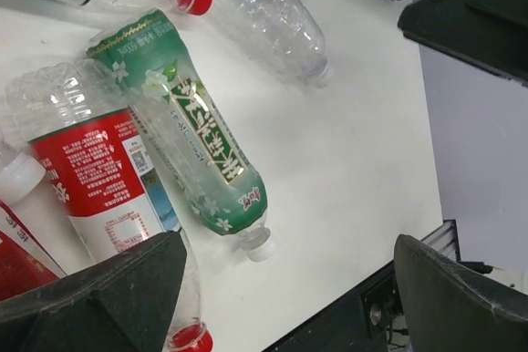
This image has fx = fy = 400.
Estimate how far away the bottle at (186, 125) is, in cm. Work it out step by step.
Actual size: about 21.4 cm
Opposite edges: (122, 27), (270, 254)
Apparent size = sqrt((270 - 122)^2 + (254 - 27)^2) = 271 px
Distance from the camera = focal length * actual size / apparent size = 400 * 21.4 / 271 = 31.6 cm
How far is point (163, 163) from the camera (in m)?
0.336
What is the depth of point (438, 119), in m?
0.834
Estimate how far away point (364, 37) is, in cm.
61.7
